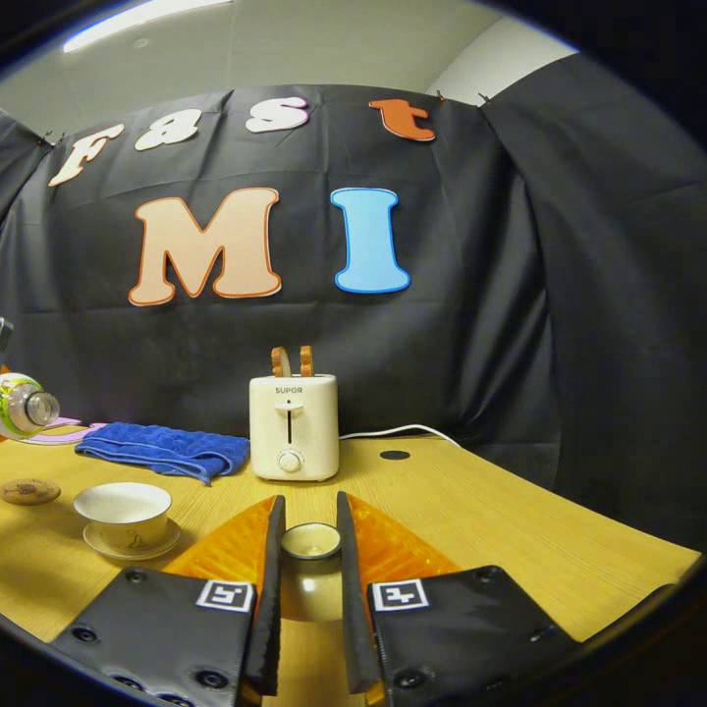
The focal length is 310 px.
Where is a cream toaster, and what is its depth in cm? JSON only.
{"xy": [295, 428], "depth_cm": 45.8}
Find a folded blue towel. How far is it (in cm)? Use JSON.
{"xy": [161, 447], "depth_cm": 52.6}
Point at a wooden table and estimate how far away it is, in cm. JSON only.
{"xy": [520, 530], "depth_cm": 23.7}
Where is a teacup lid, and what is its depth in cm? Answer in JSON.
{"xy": [311, 542], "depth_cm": 11.1}
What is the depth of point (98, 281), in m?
0.727
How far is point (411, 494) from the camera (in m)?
0.393
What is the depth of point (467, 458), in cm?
52.9
